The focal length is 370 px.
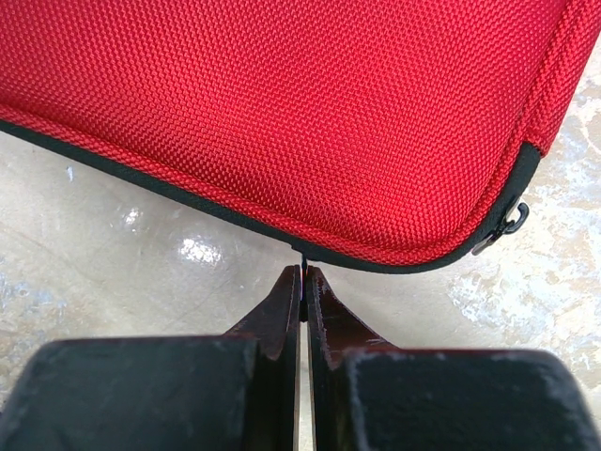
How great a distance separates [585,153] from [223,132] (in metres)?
0.19

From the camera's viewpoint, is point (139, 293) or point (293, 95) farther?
point (139, 293)

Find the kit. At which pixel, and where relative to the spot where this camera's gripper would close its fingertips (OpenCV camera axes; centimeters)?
(282, 113), offset (-0.8, -5.9, -2.1)

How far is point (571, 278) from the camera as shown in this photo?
0.20 meters

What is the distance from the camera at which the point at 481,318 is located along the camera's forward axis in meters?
0.20

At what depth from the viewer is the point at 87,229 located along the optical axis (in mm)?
201

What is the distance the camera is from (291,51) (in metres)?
0.13

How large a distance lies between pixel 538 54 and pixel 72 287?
0.24m

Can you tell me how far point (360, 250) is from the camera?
0.409 feet

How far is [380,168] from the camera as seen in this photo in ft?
0.41

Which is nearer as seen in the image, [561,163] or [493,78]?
[493,78]

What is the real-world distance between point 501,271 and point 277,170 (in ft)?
0.48

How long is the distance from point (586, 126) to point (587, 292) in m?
0.09

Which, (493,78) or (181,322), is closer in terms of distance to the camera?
(493,78)

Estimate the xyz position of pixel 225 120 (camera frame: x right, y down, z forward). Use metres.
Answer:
(-0.029, -0.039, 0.129)

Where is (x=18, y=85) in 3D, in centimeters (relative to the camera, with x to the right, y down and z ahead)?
(-9.9, -5.0, 12.5)

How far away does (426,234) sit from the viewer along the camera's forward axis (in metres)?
0.12

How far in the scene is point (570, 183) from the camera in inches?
7.84
